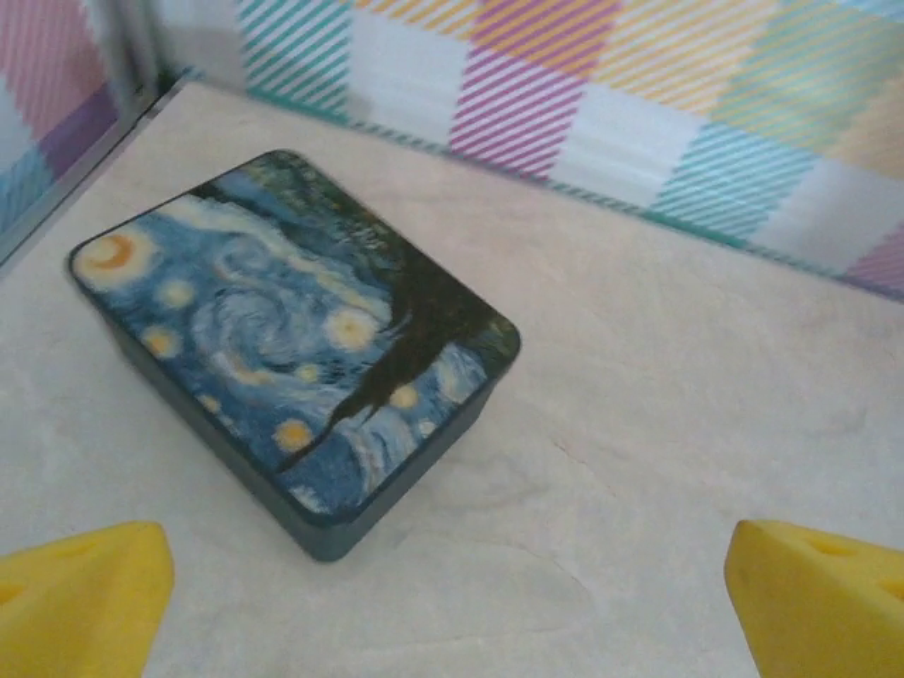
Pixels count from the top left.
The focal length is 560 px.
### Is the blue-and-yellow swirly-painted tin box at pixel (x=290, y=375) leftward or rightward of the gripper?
left

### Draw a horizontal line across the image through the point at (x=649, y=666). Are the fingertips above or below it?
above

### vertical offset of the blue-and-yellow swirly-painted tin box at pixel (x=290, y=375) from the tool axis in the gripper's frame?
down: 4.0 centimeters

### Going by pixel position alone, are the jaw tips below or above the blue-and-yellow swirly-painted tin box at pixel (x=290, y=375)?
below

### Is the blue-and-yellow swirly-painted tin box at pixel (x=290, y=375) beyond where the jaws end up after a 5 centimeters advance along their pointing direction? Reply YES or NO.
YES

